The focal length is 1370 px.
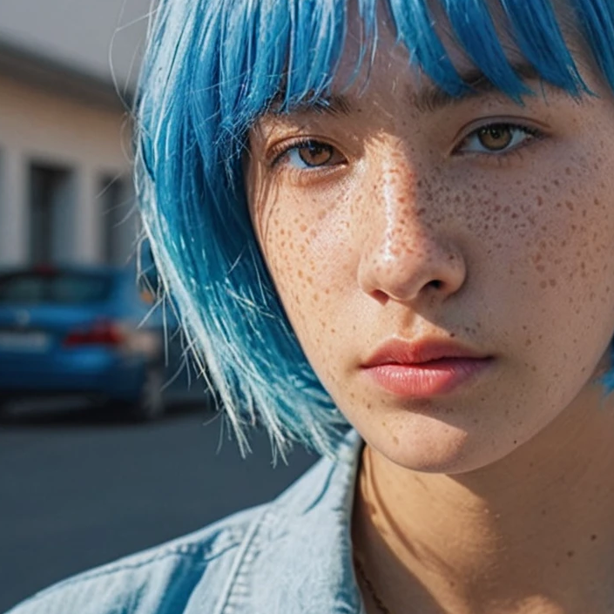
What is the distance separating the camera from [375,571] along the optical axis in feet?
4.82

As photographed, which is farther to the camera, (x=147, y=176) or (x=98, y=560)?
(x=98, y=560)

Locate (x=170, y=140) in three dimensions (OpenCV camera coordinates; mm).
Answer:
(-138, -167, 1377)

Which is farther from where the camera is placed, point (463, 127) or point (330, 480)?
point (330, 480)

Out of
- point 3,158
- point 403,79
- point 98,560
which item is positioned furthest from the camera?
point 3,158

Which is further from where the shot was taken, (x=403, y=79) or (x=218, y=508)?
(x=218, y=508)

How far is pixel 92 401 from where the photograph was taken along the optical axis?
12634 mm

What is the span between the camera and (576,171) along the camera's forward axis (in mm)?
1257

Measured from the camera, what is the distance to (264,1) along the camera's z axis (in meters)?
1.25

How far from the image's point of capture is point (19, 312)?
11.7m

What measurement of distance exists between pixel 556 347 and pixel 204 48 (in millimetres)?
437

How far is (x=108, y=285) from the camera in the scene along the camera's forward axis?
11.9 metres

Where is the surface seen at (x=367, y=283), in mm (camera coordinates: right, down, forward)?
(54, -21, 1216)

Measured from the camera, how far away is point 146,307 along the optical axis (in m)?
12.1

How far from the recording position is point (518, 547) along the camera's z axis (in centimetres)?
141

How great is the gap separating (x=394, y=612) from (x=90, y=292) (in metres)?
10.6

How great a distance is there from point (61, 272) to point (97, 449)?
2.57 metres

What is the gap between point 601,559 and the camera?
4.64 feet

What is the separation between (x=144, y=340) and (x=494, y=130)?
10.9 m

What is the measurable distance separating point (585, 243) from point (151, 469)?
25.1 ft

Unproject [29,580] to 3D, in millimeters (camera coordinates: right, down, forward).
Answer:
(-1091, 1074, 5441)

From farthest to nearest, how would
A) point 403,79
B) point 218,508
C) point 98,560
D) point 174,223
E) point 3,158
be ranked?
point 3,158
point 218,508
point 98,560
point 174,223
point 403,79

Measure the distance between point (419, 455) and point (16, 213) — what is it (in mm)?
17440
